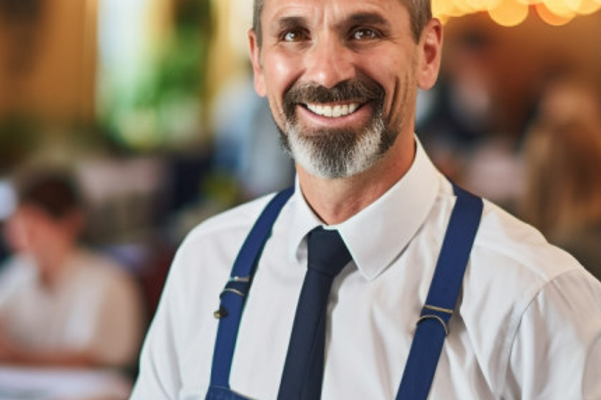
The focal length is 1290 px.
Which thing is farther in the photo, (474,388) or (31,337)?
(31,337)

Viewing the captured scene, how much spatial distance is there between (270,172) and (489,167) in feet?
12.2

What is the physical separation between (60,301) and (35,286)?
0.11 metres

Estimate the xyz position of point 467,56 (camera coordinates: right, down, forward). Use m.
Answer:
(1.79, -1.53, 13.77)

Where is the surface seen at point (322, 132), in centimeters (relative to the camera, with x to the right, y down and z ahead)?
(3, -9, 166)

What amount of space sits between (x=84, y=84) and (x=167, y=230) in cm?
211

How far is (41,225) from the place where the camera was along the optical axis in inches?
174

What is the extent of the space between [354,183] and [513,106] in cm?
1593

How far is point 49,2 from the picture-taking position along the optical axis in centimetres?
1191

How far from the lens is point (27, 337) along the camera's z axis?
14.9ft

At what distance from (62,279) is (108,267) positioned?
16cm

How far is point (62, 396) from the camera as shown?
154 inches

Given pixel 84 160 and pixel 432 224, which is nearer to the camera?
pixel 432 224

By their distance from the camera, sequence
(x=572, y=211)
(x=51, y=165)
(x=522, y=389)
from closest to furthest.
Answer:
1. (x=522, y=389)
2. (x=572, y=211)
3. (x=51, y=165)

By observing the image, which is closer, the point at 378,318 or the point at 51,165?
the point at 378,318

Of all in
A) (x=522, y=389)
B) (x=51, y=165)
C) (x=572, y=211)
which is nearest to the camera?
(x=522, y=389)

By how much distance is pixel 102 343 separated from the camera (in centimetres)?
441

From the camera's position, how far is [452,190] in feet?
5.99

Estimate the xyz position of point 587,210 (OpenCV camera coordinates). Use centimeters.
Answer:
(89, 3, 398)

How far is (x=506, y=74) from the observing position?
17.4m

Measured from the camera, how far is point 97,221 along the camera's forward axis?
11.1 m

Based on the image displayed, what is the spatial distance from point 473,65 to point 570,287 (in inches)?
487

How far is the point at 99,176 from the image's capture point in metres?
11.1
